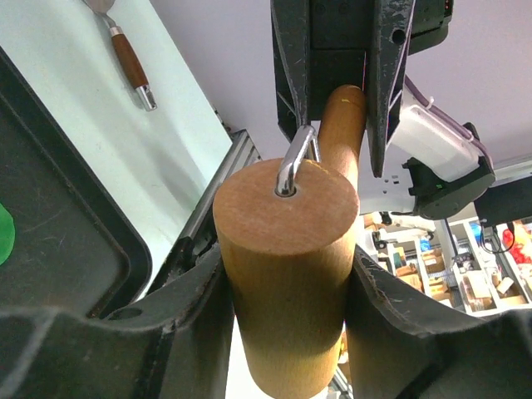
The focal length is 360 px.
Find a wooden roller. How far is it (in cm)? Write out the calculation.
Position in the image: (285, 236)
Endpoints: (218, 235), (354, 245)
Size in the image = sqrt((354 - 218)**2 + (245 - 235)**2) = 136 px
Actual size ~ 3.6 cm
Distance = focal length * actual size / size in the image = 360 * 3.6 / 136 = 9.5 cm
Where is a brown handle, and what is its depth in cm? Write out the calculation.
Position in the image: (129, 61)
Endpoints: (114, 28), (140, 86)
Size in the image = sqrt((140 - 114)**2 + (86 - 28)**2) = 64 px
Actual size ~ 9.0 cm
Distance = focal length * actual size / size in the image = 360 * 9.0 / 64 = 50.6 cm
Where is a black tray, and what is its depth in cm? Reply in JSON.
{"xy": [75, 268], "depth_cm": 37.7}
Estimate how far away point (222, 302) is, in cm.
10.6
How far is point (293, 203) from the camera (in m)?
0.097
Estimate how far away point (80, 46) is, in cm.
46.4
